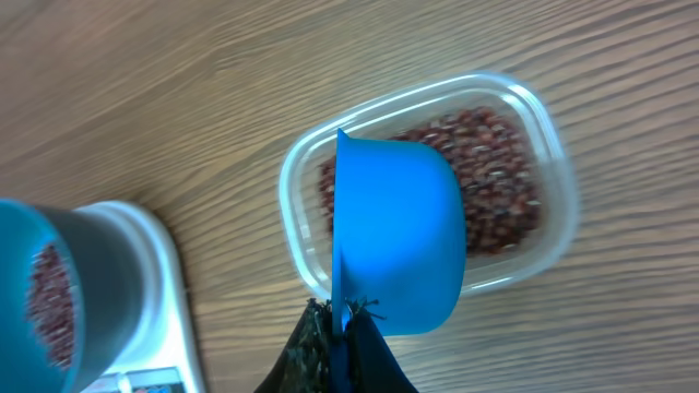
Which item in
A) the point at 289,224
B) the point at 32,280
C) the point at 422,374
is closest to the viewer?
the point at 289,224

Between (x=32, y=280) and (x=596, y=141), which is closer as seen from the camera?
(x=596, y=141)

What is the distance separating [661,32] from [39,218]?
42.8 centimetres

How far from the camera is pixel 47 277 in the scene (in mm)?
318

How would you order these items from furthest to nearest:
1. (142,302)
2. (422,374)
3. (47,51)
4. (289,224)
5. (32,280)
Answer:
1. (47,51)
2. (32,280)
3. (142,302)
4. (422,374)
5. (289,224)

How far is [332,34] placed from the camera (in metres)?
0.290

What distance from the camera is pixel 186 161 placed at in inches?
13.11

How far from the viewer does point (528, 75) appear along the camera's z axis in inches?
9.59

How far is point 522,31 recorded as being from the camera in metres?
0.245

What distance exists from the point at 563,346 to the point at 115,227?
0.355 m

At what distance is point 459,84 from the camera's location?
0.625 ft

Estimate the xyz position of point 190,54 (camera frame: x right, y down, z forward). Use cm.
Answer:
(-14.8, -13.4, 33.4)

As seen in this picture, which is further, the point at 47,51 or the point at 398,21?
the point at 47,51

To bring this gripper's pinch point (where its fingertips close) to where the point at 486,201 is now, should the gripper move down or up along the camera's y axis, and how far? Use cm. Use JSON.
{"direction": "up", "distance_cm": 3.1}

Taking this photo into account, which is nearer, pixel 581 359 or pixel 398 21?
pixel 581 359

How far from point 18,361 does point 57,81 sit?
287 millimetres

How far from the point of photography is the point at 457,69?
259mm

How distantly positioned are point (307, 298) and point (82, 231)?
0.176m

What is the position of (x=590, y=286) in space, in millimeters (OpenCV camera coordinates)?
(159, 60, 229)

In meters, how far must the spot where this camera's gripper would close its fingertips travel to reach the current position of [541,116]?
0.147

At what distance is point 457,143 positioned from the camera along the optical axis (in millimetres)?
216

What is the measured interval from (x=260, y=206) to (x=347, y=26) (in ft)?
0.545

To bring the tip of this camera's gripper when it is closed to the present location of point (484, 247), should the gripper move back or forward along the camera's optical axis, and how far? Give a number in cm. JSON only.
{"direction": "forward", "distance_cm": 11.4}

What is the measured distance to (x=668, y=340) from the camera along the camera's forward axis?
21.6cm

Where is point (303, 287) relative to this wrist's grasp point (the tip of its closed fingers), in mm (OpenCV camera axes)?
(-36, 42, 198)

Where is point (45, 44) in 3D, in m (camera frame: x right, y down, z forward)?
(-0.341, -0.171, 0.397)

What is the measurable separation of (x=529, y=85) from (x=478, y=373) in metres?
0.205
